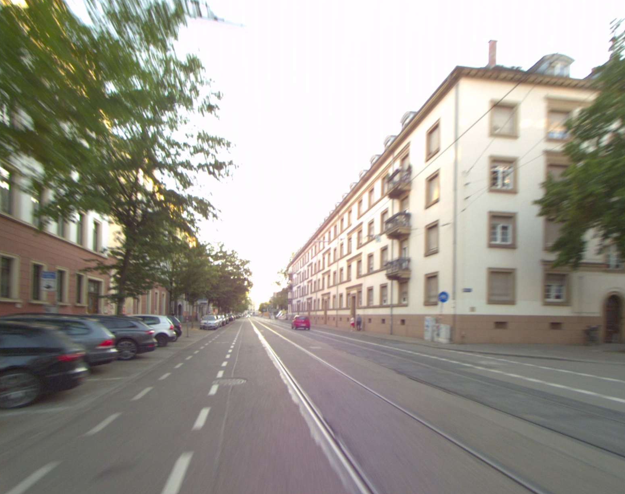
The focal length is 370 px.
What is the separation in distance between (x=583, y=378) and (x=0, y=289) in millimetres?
20720

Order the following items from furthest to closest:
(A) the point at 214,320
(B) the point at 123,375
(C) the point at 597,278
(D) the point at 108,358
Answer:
(A) the point at 214,320 → (C) the point at 597,278 → (B) the point at 123,375 → (D) the point at 108,358

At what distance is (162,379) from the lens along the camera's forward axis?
29.2 ft

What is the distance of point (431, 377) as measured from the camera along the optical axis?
948 cm

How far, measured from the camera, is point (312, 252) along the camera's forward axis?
68.5 m

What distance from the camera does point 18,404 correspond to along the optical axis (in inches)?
212

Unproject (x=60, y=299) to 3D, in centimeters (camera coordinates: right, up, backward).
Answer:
(-1333, -280, -1868)

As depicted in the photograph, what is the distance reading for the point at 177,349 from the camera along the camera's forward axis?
16.2 m

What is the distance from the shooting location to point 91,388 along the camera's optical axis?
778 centimetres

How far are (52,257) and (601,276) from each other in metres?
30.1

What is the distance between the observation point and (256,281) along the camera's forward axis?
64997mm

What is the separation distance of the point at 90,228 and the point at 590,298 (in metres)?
30.0

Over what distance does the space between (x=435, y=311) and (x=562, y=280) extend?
722 centimetres

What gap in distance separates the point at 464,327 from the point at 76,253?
2213cm

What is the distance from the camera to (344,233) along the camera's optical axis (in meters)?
46.2

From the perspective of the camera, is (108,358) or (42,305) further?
(42,305)

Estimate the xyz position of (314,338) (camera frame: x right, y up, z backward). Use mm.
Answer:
(150, -6096, -23712)

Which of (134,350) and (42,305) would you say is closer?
(134,350)

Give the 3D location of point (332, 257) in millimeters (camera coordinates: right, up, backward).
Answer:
(2737, -1736, -51610)

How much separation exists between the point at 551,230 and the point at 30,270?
89.2 ft

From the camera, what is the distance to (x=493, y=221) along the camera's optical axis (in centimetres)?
2173

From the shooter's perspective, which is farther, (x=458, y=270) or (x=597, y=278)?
(x=597, y=278)

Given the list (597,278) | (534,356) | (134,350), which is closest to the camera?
(134,350)
